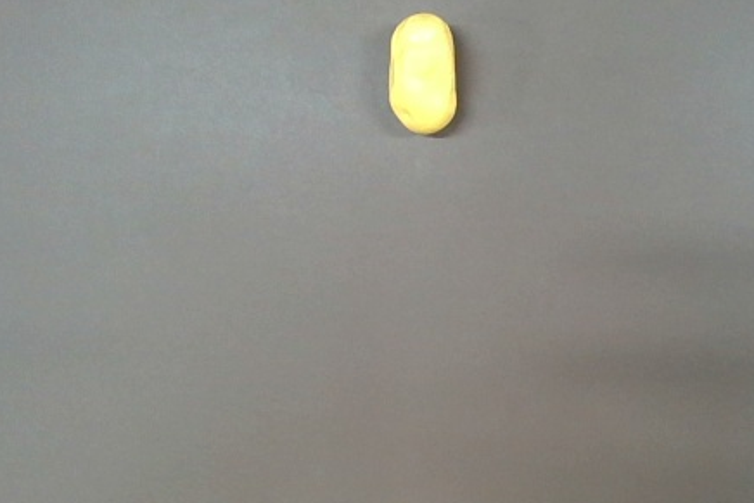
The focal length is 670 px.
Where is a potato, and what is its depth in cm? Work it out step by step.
Position in the image: (424, 73)
Edge pixels: (423, 12), (423, 133)
Apparent span = 133 - 12 = 121 px
Actual span ≈ 8.8 cm
Depth = focal length * actual span / apparent span = 670 * 8.8 / 121 = 48.7 cm
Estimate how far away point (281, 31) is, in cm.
54.9
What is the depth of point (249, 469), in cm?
63.9
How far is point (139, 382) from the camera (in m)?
0.625
